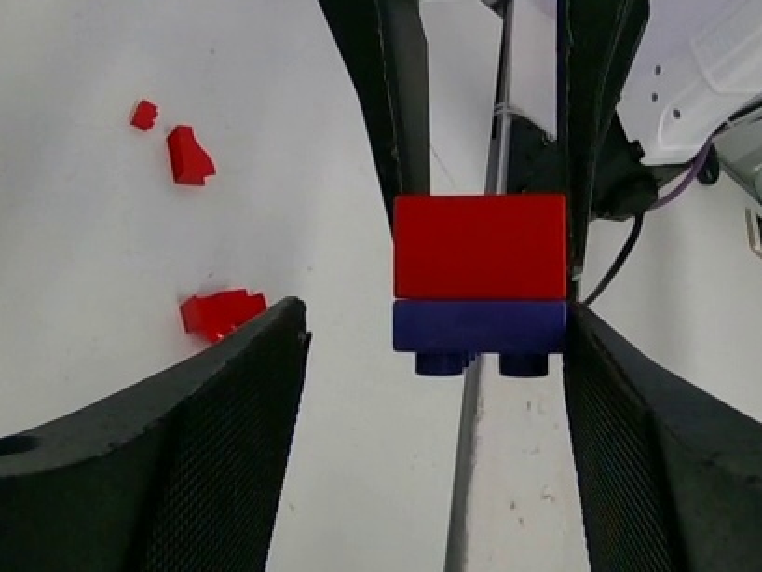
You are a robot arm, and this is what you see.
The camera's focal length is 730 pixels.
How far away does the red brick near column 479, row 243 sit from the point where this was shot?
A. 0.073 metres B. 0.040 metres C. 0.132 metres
C
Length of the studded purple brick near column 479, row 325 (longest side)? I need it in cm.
3.0 centimetres.
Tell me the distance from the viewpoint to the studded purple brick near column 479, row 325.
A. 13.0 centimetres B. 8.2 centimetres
A
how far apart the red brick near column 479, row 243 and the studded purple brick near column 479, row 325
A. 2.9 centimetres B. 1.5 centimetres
B
